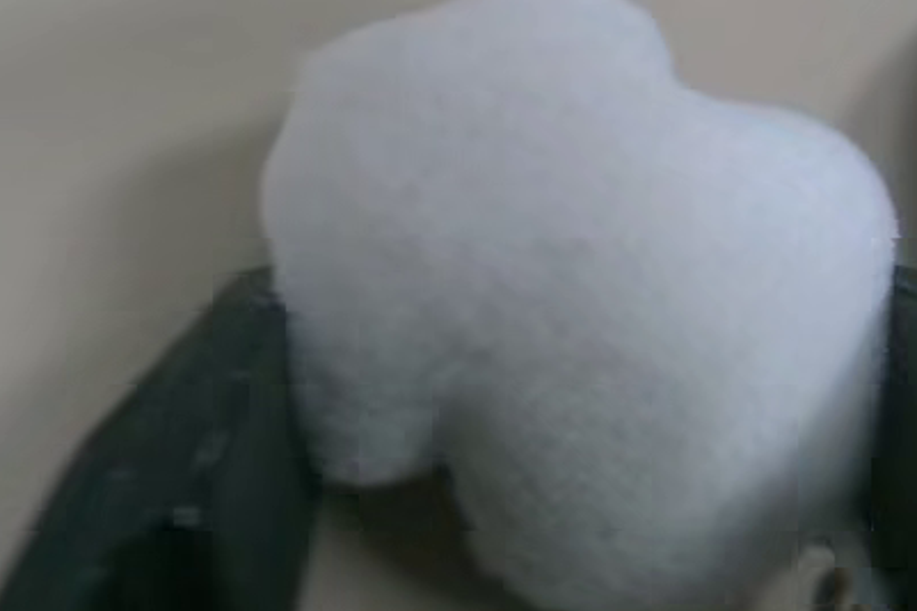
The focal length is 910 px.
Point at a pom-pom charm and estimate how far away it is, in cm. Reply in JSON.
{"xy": [575, 383], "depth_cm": 7.5}
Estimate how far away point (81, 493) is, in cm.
6.5
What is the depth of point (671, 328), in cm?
7.4
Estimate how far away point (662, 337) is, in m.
0.074
